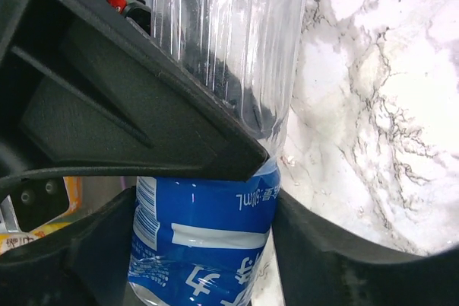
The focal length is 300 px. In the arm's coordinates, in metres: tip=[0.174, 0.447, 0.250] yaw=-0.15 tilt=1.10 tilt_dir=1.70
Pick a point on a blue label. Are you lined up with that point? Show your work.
Blue label: pixel (200, 251)
Spot straight below the gripper: (206, 193)
Gap right in the picture ≈ 0.015 m, ignoring height (the point only appears left of the landing spot because of the viewpoint)
Gap up in the picture ≈ -0.023 m
Picture right, in the arm's axes = (cos(yaw), sin(yaw)) = (cos(-0.15), sin(-0.15)) = (0.989, -0.149)
Picture up, in the arm's axes = (-sin(yaw), cos(yaw)) = (0.149, 0.989)
Move = gap right · picture right + gap up · picture up = 0.015 · (0.989, -0.149) + (-0.023) · (0.149, 0.989) = (0.011, -0.025) m
New position = tip + move = (0.174, 0.447) + (0.011, -0.025) = (0.185, 0.422) m
Distance to move = √(0.011² + (-0.025)²) = 0.027 m
Lined up (within 0.02 m)? 0.027 ≥ 0.02, so no
